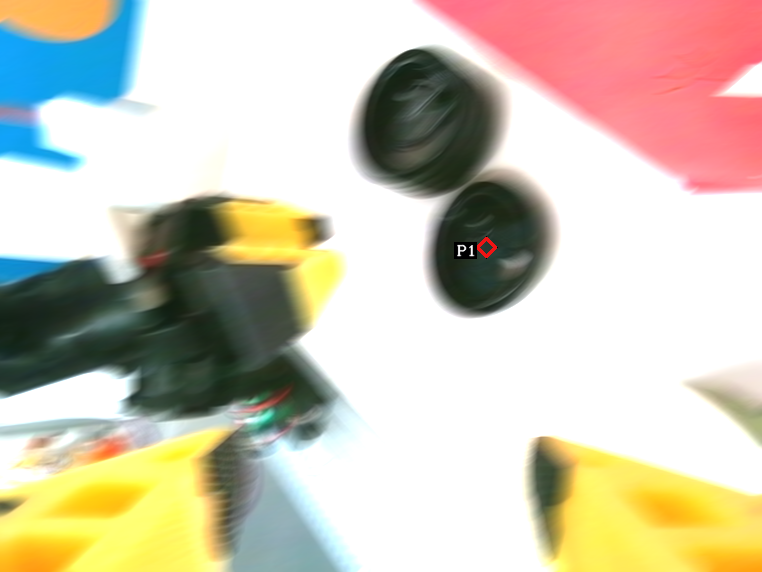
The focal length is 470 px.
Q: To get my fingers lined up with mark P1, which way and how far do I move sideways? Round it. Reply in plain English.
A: The lateral offset of mark P1 from the gripper fingertips is 7 cm to the right.
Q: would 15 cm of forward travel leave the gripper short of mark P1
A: Yes.
